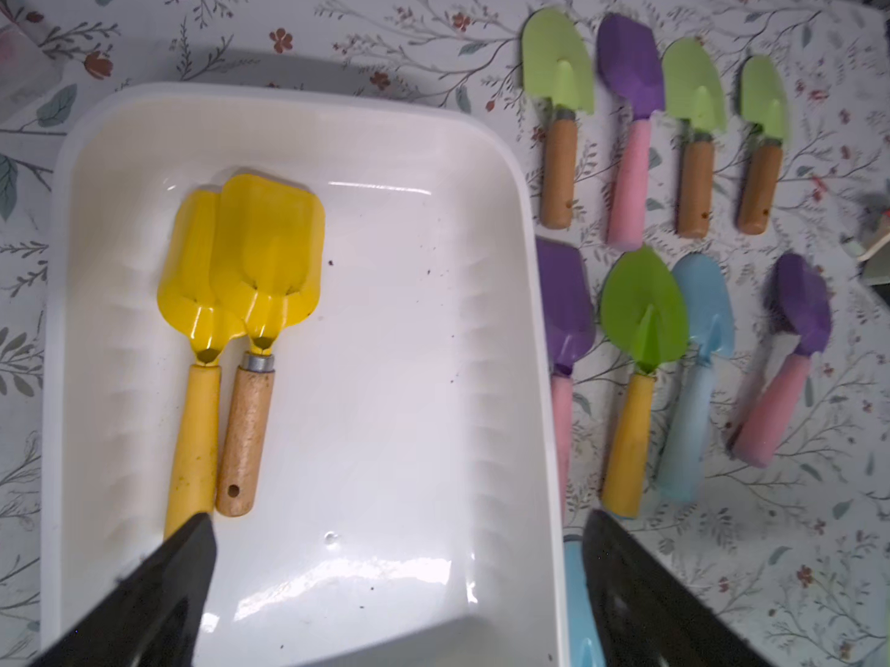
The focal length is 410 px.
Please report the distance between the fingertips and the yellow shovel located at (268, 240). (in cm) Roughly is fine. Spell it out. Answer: Eighteen centimetres
